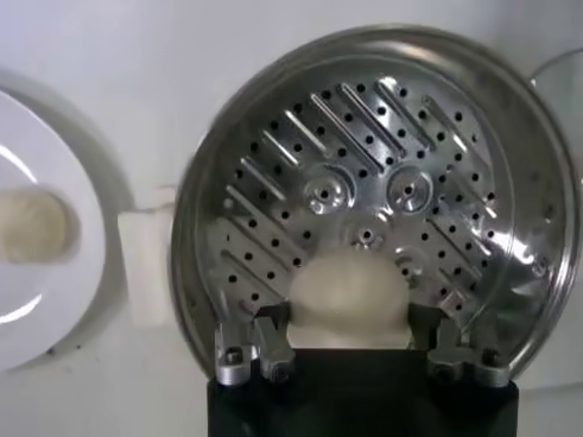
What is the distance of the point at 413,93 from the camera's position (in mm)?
301

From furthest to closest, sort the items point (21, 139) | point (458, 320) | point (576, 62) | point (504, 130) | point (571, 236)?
point (576, 62)
point (21, 139)
point (458, 320)
point (504, 130)
point (571, 236)

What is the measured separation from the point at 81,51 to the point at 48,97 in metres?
0.057

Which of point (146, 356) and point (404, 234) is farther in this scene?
point (146, 356)

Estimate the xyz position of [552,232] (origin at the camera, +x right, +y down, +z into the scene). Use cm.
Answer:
(20.9, 1.1, 29.0)

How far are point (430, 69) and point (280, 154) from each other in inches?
5.13

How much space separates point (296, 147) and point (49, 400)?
17.00 inches

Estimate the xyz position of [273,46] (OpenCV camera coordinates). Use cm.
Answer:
(-1.8, -18.4, 42.2)

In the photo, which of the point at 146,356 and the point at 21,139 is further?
the point at 146,356

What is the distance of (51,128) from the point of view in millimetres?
399

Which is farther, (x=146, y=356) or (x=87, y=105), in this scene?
(x=146, y=356)

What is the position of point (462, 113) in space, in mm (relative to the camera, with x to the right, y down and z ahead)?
(142, -87, 310)

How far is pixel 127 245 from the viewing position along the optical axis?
0.256m

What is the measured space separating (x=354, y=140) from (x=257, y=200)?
0.090 meters

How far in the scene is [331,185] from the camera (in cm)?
31.1

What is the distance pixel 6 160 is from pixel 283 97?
12.09 inches

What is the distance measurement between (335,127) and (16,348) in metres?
0.426

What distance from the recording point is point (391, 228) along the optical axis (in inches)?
12.74

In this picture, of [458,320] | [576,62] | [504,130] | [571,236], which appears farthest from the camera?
[576,62]

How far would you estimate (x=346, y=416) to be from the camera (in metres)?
0.125

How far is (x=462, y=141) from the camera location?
0.316m

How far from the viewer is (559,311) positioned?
276 mm

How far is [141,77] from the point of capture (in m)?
0.417
